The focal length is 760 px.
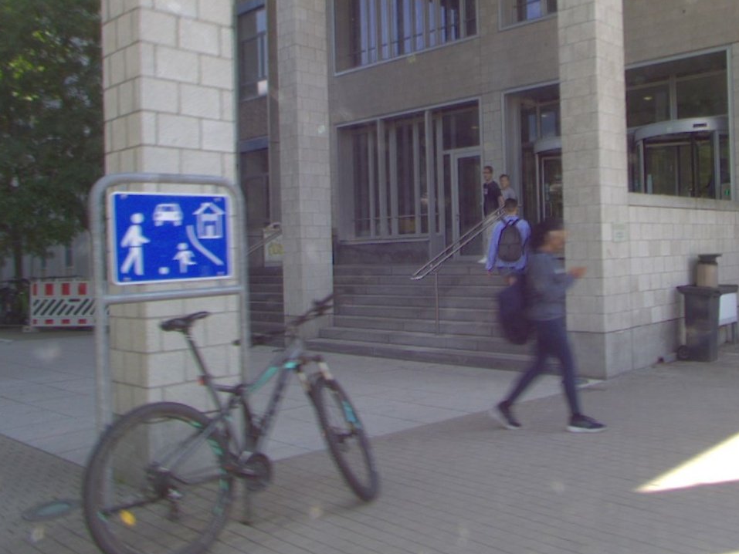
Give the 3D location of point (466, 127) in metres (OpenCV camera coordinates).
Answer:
(2.86, -4.23, 22.05)

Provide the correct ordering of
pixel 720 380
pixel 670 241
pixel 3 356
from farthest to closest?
pixel 3 356 → pixel 670 241 → pixel 720 380

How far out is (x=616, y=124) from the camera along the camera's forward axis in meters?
8.54

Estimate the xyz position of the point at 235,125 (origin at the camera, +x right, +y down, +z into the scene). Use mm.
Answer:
(-862, -952, 4966)

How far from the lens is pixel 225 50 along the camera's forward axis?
4.97 meters

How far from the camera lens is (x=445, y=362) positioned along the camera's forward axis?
33.0 ft

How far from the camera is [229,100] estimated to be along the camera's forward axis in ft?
16.3

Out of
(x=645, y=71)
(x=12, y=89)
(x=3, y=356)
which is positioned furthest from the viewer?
(x=12, y=89)

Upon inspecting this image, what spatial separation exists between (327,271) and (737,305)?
20.8ft

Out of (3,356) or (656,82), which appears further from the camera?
(656,82)

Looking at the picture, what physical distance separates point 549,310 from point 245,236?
2.57 metres

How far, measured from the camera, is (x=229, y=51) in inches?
197

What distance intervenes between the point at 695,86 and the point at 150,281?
1595 cm

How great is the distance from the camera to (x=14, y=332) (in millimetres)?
16404

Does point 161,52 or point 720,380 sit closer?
point 161,52

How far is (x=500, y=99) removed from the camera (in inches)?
623

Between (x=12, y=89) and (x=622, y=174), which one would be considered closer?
(x=622, y=174)

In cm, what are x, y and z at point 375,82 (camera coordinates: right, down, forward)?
(17, -462, 1857)

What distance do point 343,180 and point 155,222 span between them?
16338 millimetres

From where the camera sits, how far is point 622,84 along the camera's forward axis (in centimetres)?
858

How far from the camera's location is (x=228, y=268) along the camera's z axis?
401 centimetres

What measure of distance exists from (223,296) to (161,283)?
40.2 inches

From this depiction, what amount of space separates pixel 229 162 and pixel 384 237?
13724 millimetres
